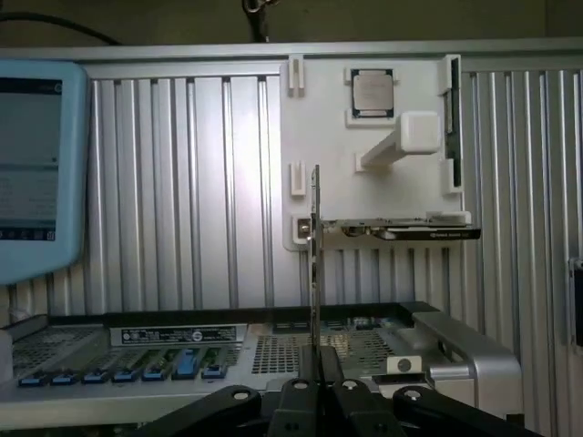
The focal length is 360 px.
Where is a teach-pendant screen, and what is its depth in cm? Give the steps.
Location: (35, 165)
Edge pixels: (27, 239), (31, 79)
Apparent size = √((31 - 27)² + (239 - 79)²) = 160 px
True size ≈ 16.3 cm
Distance = focal length · true size / apparent size = 360 · 16.3 / 160 = 36.7 cm
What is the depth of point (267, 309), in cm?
38.3
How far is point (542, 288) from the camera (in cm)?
40.5
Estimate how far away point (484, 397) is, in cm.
23.0
